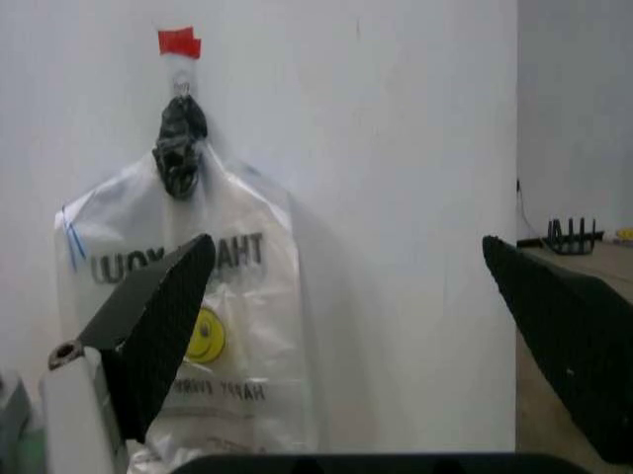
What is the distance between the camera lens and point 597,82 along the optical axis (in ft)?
7.51

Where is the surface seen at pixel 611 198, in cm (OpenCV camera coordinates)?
(222.6, -22.5, 237.6)

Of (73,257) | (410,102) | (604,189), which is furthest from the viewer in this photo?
(604,189)

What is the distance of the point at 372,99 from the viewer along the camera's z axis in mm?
482

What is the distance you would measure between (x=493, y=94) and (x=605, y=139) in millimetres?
2646

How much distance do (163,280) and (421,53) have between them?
49.3 cm

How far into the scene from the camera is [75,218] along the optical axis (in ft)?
1.38

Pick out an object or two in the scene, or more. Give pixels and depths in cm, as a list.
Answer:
- bag [247,326]: 42.5 cm

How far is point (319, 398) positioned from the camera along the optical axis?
0.52m

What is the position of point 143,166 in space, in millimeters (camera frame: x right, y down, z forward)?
(-239, -77, 448)

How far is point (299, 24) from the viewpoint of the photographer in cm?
46.6

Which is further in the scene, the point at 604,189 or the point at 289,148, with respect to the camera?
the point at 604,189

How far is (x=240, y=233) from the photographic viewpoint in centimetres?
42.6

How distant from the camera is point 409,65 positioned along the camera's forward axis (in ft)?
1.58

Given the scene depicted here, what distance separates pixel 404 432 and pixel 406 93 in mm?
409

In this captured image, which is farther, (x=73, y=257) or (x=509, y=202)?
(x=509, y=202)

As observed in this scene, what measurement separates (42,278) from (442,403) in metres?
0.65

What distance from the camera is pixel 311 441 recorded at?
411mm
